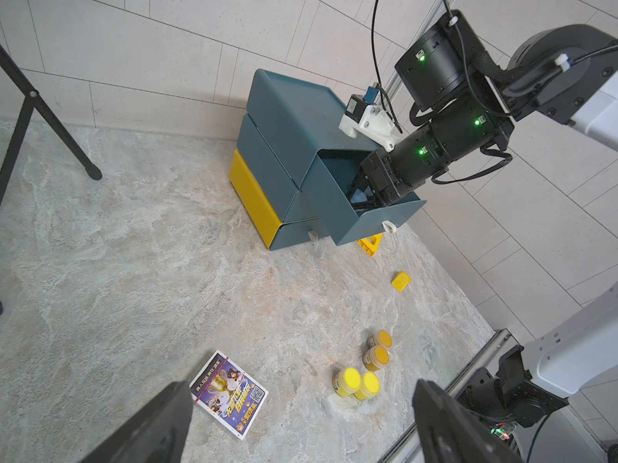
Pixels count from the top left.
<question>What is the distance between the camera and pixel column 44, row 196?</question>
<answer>around 36.8 centimetres</answer>
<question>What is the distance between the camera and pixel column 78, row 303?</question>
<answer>around 31.0 centimetres</answer>
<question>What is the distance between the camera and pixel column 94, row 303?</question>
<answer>around 31.6 centimetres</answer>
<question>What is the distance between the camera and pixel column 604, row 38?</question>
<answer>around 22.2 centimetres</answer>
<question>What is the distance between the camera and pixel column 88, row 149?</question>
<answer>around 45.0 centimetres</answer>
